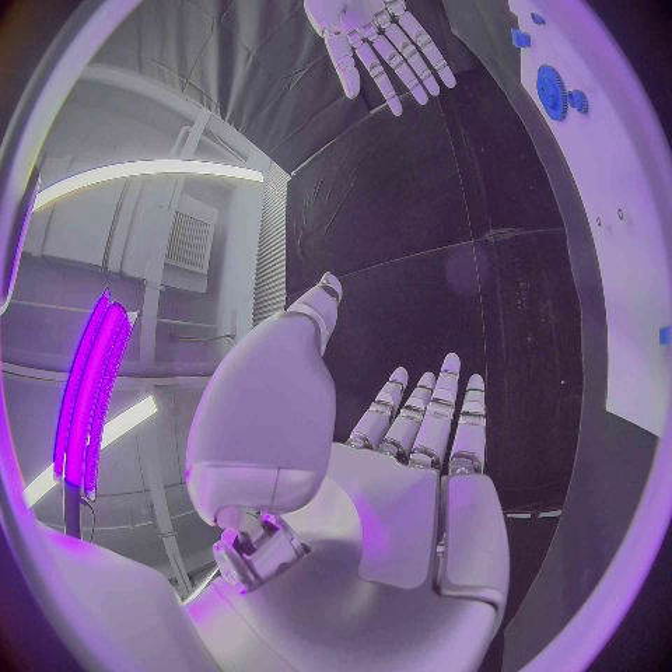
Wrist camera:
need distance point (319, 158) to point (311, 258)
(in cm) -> Close to 60.5 cm.
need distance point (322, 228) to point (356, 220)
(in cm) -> Close to 22.5 cm.
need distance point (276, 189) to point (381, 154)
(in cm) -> Close to 100.5 cm.
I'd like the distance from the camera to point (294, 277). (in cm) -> That's 114.1 cm.
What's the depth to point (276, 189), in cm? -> Roughly 139.7 cm.
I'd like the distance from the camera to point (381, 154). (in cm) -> 79.8 cm from the camera.
